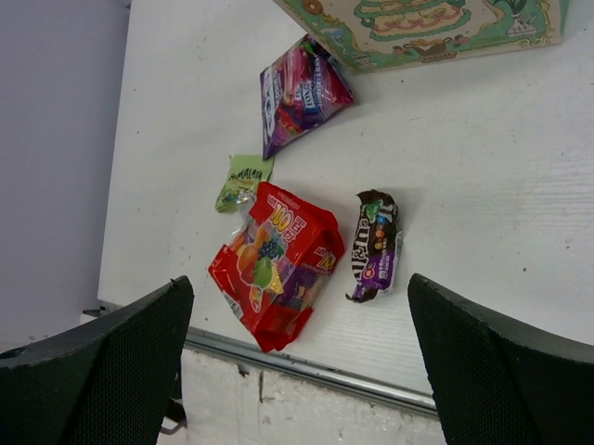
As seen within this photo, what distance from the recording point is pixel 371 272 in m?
0.361

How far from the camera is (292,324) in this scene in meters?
0.419

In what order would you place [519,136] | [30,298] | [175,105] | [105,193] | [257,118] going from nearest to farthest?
[519,136], [257,118], [175,105], [30,298], [105,193]

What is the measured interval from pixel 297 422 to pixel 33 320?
629mm

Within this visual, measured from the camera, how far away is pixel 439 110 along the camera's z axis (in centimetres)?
36.6

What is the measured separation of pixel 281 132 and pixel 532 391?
42.1 cm

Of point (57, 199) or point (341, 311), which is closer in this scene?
point (341, 311)

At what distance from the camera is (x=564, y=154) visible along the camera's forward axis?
11.69 inches

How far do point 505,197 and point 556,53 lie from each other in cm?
12.8

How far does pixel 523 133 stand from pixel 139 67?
772 millimetres

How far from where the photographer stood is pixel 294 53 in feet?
1.377

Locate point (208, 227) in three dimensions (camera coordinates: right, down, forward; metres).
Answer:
(-0.151, -0.001, 0.576)

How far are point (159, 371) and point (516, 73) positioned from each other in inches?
14.47

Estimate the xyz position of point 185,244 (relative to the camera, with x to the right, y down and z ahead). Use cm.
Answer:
(-19.9, 2.7, 60.9)

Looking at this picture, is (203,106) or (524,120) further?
(203,106)

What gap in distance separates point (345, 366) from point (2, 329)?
0.695 m

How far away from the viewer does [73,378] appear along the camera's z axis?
0.074m

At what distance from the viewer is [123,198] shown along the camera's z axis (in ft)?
2.497

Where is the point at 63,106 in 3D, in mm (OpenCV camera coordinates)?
(-523, -266, 784)

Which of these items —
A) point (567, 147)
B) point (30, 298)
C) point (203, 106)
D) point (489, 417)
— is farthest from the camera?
point (30, 298)

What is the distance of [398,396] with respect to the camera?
1.171 ft

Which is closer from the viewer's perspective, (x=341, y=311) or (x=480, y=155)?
(x=480, y=155)

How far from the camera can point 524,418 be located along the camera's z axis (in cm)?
7.2
